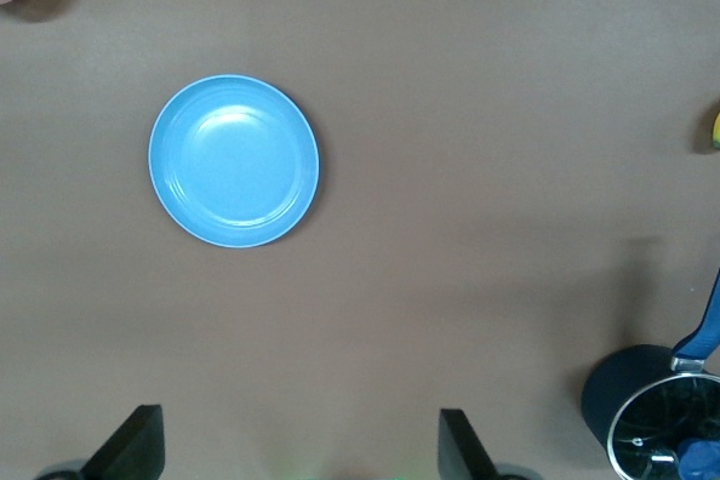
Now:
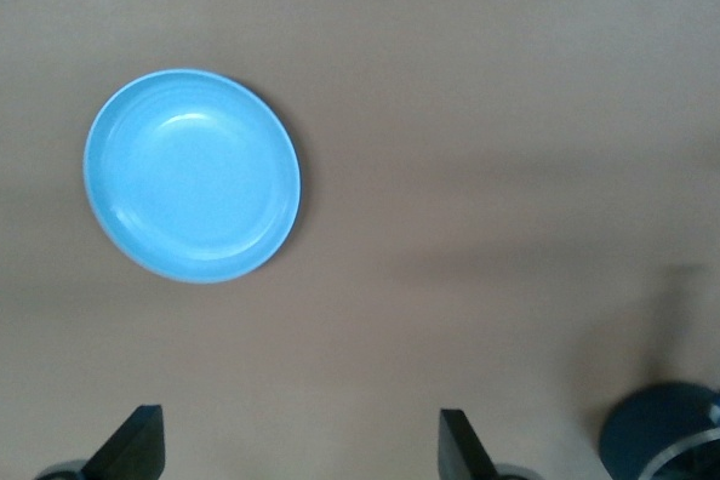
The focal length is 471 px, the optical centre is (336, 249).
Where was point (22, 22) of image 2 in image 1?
[107, 42]
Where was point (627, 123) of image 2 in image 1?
[583, 116]
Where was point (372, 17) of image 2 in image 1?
[376, 35]
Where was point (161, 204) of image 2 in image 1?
[206, 184]
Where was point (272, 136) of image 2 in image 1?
[296, 127]
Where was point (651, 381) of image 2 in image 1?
[624, 344]
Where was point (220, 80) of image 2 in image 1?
[257, 83]
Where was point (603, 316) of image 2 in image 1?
[576, 284]
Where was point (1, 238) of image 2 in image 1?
[75, 213]
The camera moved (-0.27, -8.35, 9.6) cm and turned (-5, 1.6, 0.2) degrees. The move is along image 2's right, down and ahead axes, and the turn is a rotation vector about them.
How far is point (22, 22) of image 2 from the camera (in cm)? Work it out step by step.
Match in image 1: (107, 42)
Lens distortion: small
Without the rotation = (107, 42) rotated by (5, -1.6, -0.2) degrees = (79, -12)
Shift in x = 79 − 22 = 57 px
Pixels from centre = 79 − 336 = -257 px
Depth = (focal length × move right − pixels from centre × move ahead) / shift = (471 × (-0.27) − (-257) × 9.6) / 57 = (-127.17 − (-2467.2)) / 57 = 2340.03 / 57 = 41.1 cm
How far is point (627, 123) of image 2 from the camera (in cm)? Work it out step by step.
Match in image 1: (583, 116)
Lens distortion: small
Without the rotation = (583, 116) rotated by (5, -1.6, -0.2) degrees = (573, 72)
Shift in x = 573 − 627 = -54 px
Pixels from centre = 573 − 336 = 237 px
Depth = (focal length × move right − pixels from centre × move ahead) / shift = (471 × (-0.27) − 237 × 9.6) / (-54) = (-127.17 − 2275.2) / (-54) = -2402.37 / (-54) = 44.5 cm
